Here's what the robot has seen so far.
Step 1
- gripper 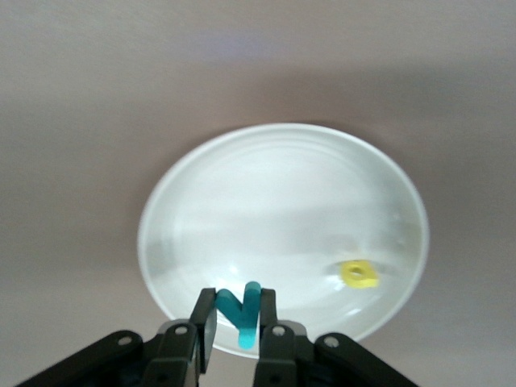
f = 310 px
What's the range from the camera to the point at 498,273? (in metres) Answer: 0.255 m
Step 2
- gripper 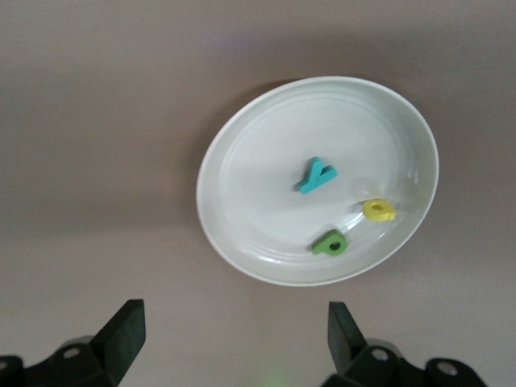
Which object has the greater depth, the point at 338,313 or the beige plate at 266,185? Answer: The beige plate at 266,185
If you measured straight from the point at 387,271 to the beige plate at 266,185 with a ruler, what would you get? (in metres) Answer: 0.178 m
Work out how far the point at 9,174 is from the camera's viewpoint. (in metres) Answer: 0.257 m
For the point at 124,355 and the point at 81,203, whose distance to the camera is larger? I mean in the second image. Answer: The point at 81,203
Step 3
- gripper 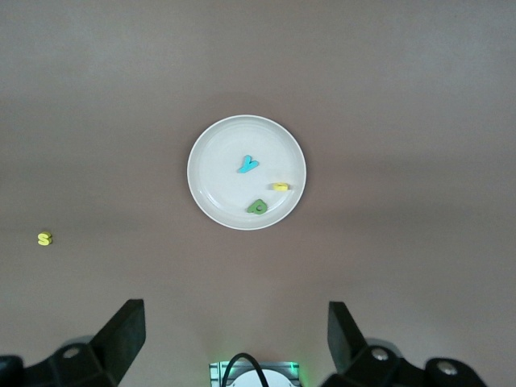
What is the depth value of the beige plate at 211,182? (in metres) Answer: 0.542 m
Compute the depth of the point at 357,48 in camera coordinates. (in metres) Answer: 0.483 m
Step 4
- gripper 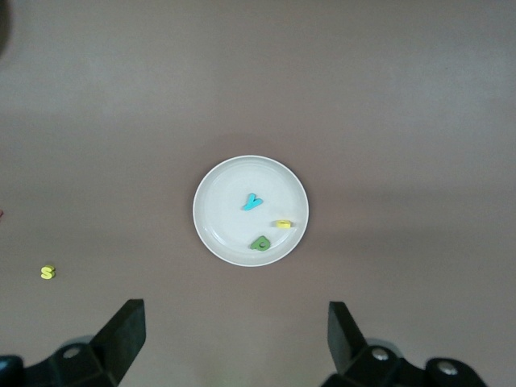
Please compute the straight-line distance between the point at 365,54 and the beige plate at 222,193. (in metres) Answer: 0.330 m
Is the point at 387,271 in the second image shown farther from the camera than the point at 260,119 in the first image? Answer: Yes
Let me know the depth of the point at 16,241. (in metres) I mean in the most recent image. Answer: 0.573 m
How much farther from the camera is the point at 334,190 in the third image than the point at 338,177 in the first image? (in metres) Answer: 0.345 m
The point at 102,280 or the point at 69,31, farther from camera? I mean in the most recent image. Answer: The point at 102,280
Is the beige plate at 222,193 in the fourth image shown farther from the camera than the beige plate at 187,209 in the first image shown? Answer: Yes
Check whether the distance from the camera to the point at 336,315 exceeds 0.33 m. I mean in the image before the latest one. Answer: No
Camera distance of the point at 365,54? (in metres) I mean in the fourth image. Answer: 0.503 m
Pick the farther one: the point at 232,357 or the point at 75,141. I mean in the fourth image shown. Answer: The point at 232,357
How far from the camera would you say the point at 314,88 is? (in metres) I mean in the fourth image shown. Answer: 0.514 m
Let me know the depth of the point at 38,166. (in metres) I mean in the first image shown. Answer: 0.215 m
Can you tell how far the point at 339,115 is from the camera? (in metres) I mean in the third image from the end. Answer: 0.240 m
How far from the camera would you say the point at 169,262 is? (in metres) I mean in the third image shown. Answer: 0.603 m
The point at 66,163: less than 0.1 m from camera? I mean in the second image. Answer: No
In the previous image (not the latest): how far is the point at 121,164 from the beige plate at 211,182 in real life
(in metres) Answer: 0.160 m
